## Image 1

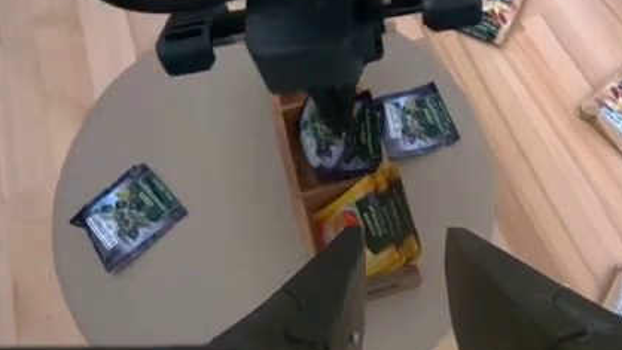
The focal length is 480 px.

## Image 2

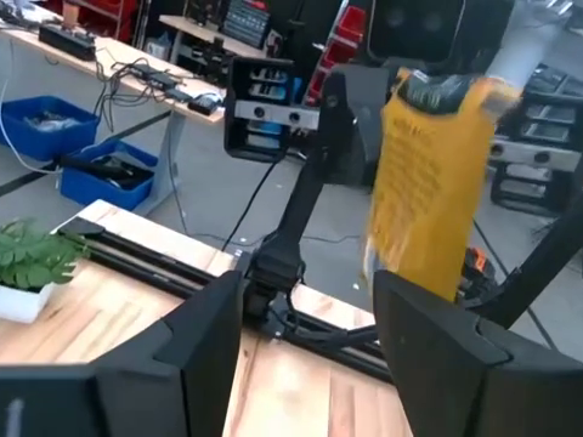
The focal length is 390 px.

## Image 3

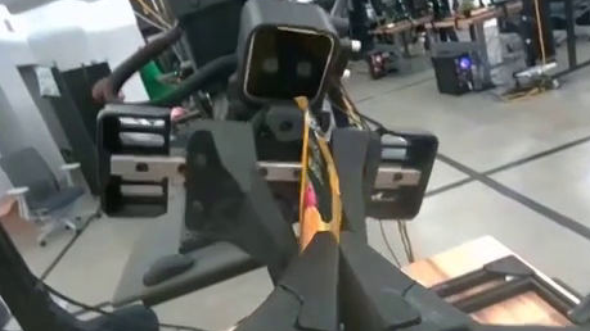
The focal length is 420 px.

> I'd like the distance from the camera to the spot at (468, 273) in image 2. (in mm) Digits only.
2038
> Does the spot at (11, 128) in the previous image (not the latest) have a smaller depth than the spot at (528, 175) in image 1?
No.
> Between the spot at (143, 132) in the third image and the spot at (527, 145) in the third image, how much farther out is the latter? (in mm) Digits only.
3017
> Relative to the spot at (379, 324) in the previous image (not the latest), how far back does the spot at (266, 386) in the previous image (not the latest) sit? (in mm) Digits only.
507
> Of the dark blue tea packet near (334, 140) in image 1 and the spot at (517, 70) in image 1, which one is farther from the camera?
spot at (517, 70) in image 1
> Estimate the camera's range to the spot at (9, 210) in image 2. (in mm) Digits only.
1911
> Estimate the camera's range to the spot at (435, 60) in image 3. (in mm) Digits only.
5127
